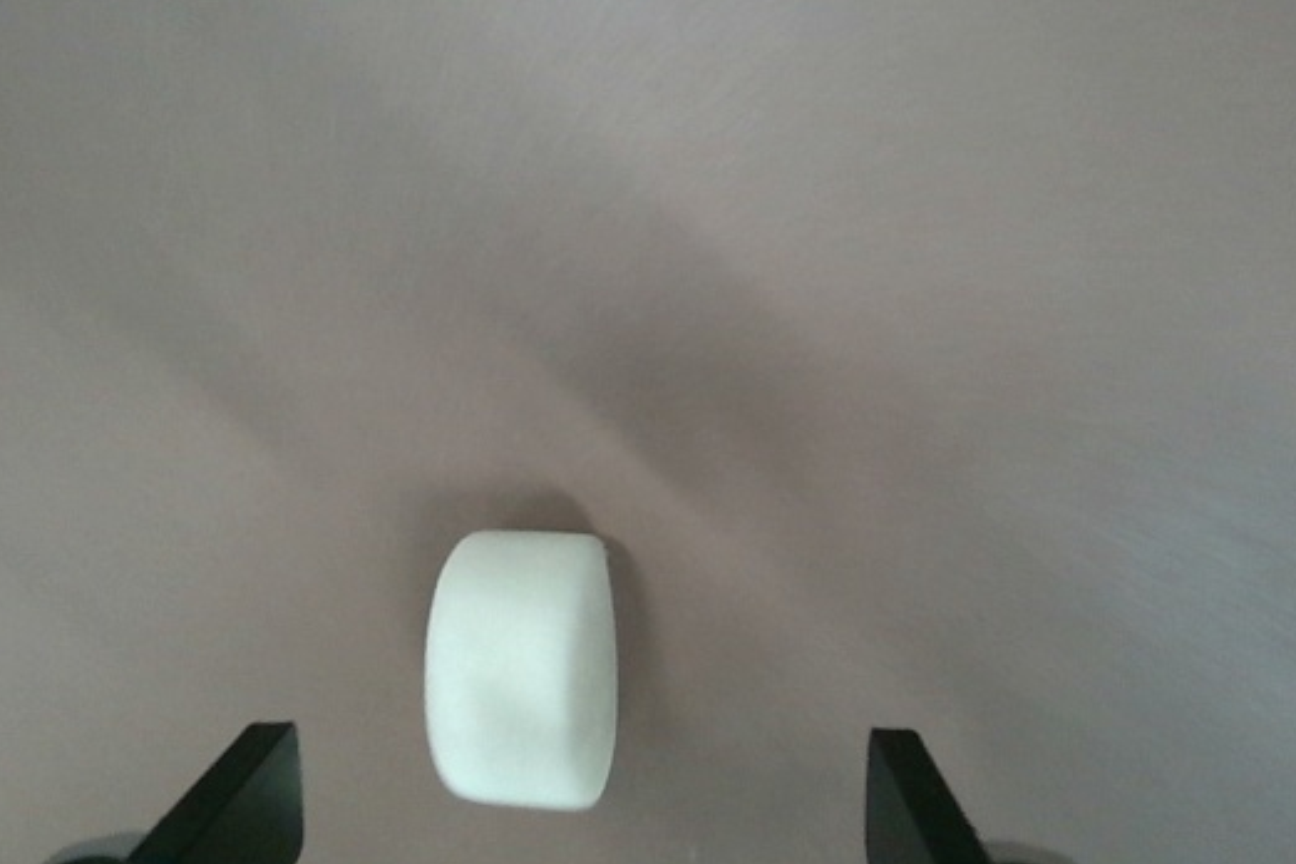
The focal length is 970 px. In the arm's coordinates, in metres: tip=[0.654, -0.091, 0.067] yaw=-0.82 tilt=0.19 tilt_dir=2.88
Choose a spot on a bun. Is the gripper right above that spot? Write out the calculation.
Bun: at (520, 666)
Going straight down, the gripper lands at: (647, 621)
Offset right in the image ≈ -0.019 m
Offset up in the image ≈ 0.007 m (measured in the arm's xy plane; from this camera angle, the point appears below the landing spot)
Image right, in the arm's axes = (cos(yaw), sin(yaw)) = (cos(-0.82), sin(-0.82)) = (0.682, -0.731)
Image up, in the arm's axes = (-sin(yaw), cos(yaw)) = (0.731, 0.682)
Move = offset right × image right + offset up × image up = -0.019 × (0.682, -0.731) + 0.007 × (0.731, 0.682) = (-0.008, 0.019) m
New position = tip + move = (0.654, -0.091) + (-0.008, 0.019) = (0.646, -0.072) m
Distance to move = √((-0.008)² + 0.019²) = 0.021 m
Lined up (within 0.02 m)? 0.021 ≥ 0.02, so no
